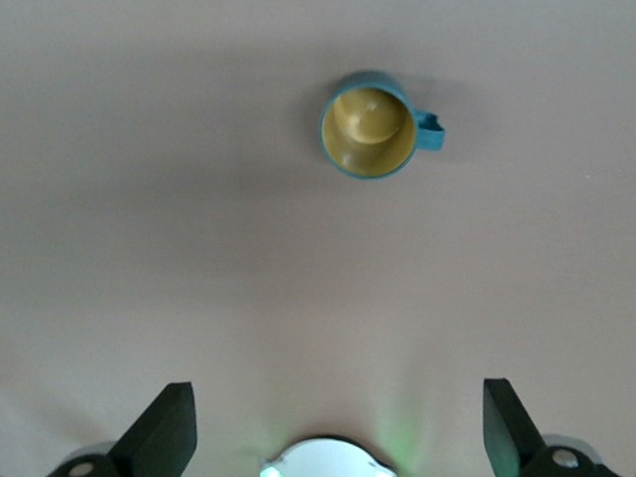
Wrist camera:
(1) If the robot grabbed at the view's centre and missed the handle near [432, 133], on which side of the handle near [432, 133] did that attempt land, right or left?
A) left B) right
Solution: A) left
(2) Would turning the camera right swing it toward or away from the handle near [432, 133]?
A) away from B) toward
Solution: B) toward
